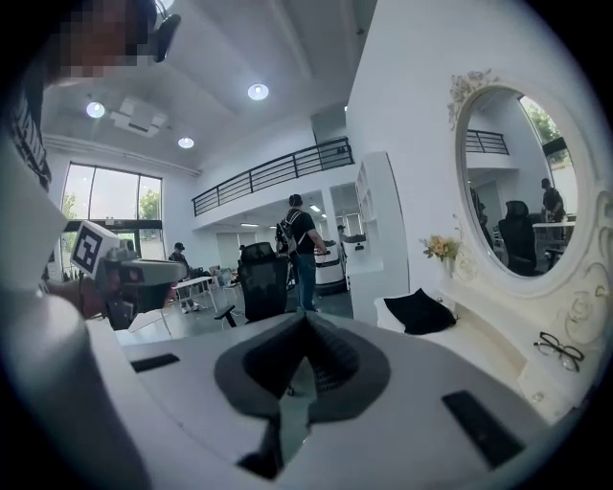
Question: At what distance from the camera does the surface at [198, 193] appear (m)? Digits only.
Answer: 4.87

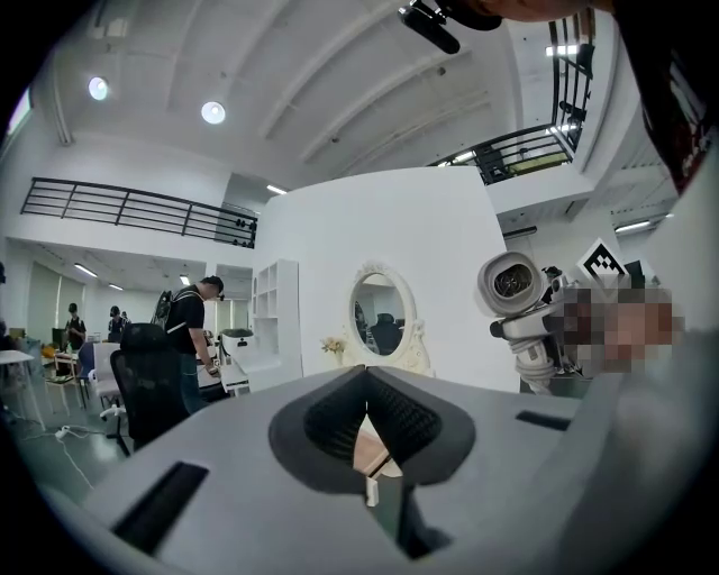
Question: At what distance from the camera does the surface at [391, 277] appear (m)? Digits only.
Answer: 1.06

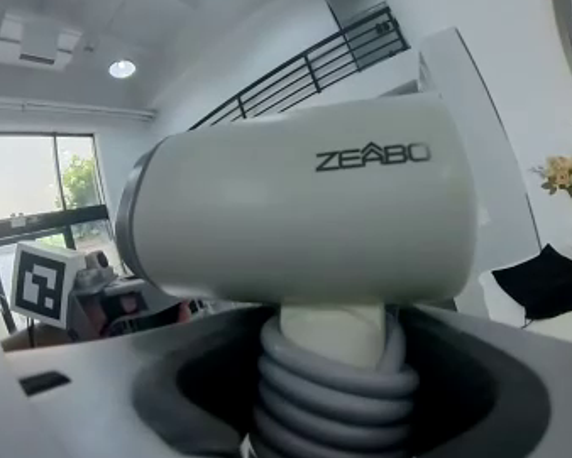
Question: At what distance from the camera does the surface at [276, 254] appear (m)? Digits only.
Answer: 0.08

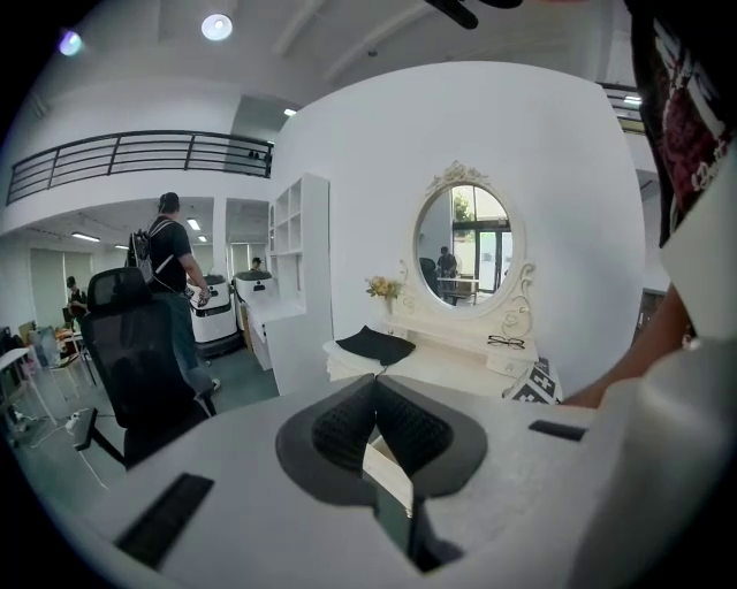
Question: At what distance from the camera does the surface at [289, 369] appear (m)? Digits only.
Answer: 1.28

